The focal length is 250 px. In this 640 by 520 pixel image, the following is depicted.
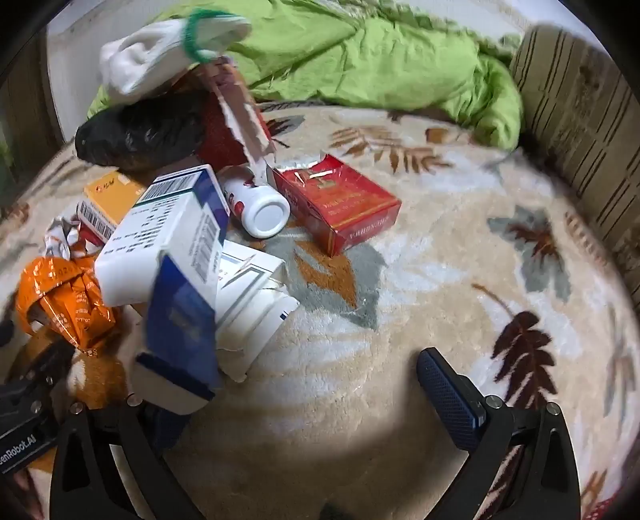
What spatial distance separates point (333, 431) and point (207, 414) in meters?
0.053

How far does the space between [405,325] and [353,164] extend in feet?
0.528

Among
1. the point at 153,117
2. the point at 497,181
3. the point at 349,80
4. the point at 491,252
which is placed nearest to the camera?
the point at 153,117

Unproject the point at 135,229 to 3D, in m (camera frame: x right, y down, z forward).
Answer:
(-0.067, -0.017, 0.072)

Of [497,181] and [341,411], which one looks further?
[497,181]

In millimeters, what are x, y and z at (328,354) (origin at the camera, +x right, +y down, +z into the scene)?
(6, 35, 106)

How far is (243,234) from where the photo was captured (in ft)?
0.494

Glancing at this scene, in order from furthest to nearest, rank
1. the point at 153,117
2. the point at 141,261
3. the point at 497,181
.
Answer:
the point at 497,181
the point at 153,117
the point at 141,261

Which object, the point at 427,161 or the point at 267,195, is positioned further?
the point at 427,161

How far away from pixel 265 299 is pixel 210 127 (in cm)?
9.1

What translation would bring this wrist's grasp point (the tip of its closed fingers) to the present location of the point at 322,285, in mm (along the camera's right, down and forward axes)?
(2, -32, 1)

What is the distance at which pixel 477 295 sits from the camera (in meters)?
0.128

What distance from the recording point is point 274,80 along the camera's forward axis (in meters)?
0.335

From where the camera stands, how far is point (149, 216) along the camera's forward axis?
0.077m

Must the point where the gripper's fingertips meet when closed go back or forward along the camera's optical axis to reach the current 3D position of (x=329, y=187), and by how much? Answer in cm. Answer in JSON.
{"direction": "forward", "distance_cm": 2.2}

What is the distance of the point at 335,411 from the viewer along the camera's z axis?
0.293 ft

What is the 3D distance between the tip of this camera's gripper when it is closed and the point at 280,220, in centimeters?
7.6

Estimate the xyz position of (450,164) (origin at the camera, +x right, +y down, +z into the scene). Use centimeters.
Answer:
(16.1, -13.4, 24.0)

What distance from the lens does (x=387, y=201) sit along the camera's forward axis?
14.6cm

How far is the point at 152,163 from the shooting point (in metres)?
0.100

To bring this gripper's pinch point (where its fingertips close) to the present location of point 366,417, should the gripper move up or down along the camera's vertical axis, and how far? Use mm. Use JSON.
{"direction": "down", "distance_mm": 21}

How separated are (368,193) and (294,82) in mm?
371

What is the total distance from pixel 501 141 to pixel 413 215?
0.361m

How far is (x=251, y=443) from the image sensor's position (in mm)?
78

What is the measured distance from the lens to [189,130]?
0.097m

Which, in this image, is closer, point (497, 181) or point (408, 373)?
point (408, 373)

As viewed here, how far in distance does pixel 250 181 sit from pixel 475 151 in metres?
0.360
